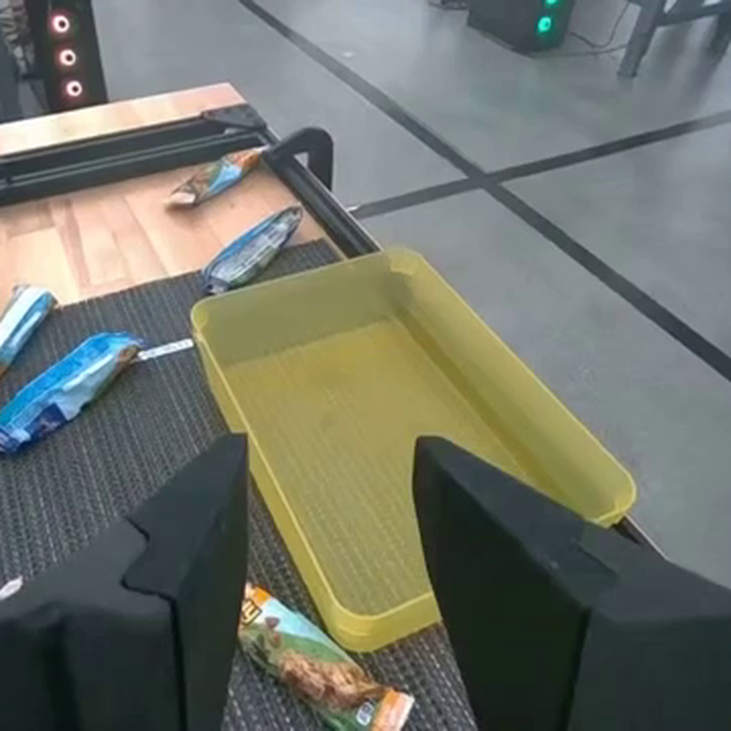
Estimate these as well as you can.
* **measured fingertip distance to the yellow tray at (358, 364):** 0.408 m.
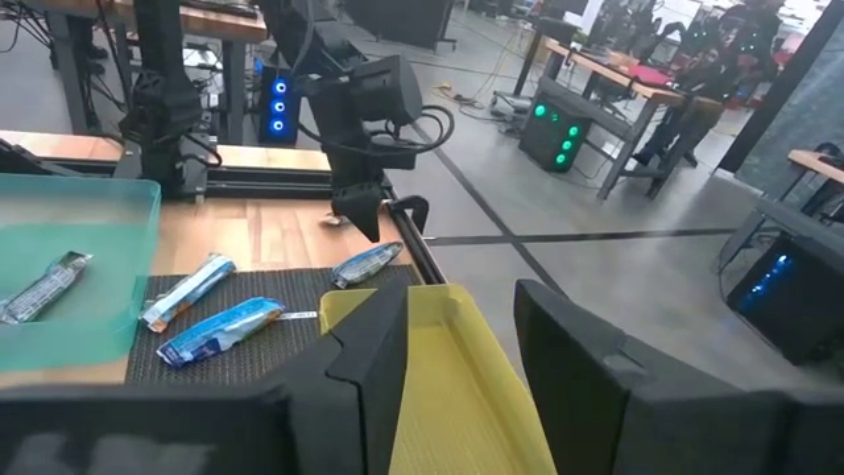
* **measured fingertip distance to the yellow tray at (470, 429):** 0.395 m.
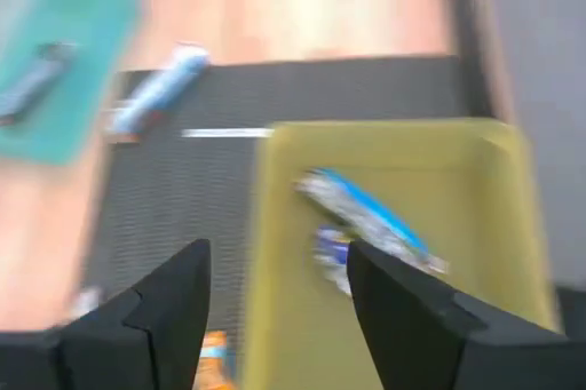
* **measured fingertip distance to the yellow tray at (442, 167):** 0.252 m.
